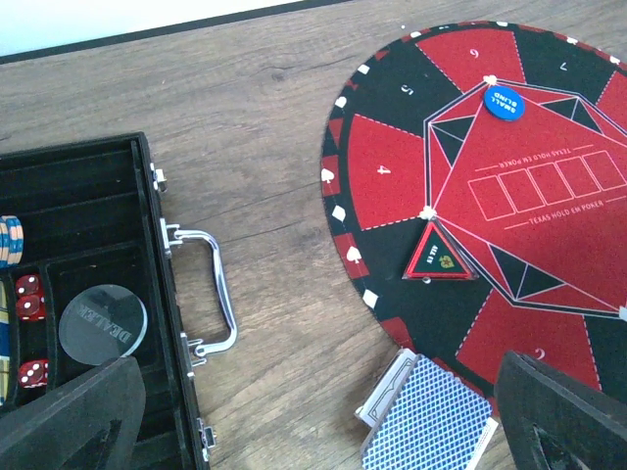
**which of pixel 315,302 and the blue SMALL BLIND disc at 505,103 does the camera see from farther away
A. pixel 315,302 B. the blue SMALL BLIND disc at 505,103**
B

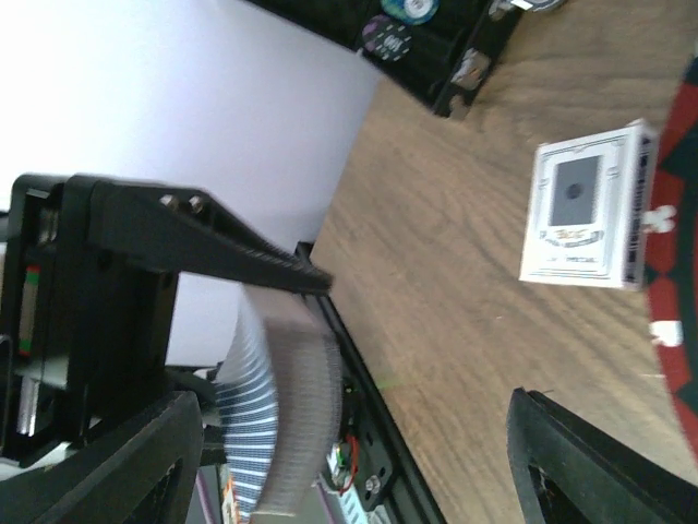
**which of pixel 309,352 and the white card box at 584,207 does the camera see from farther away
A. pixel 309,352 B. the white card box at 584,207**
B

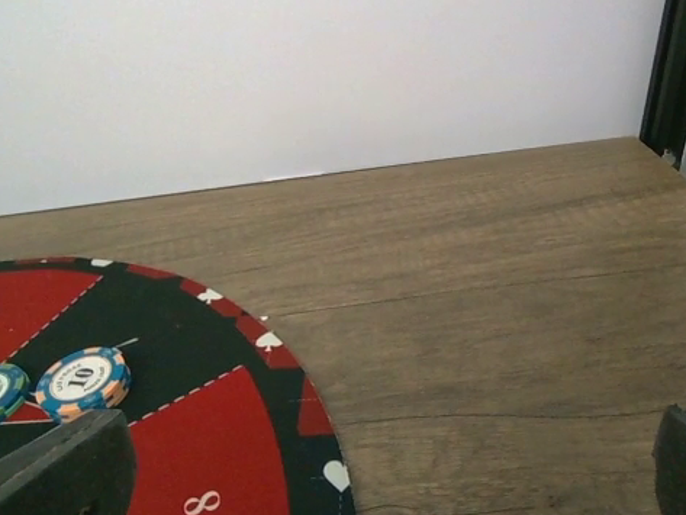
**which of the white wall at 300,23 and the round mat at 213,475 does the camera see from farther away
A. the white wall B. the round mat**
A

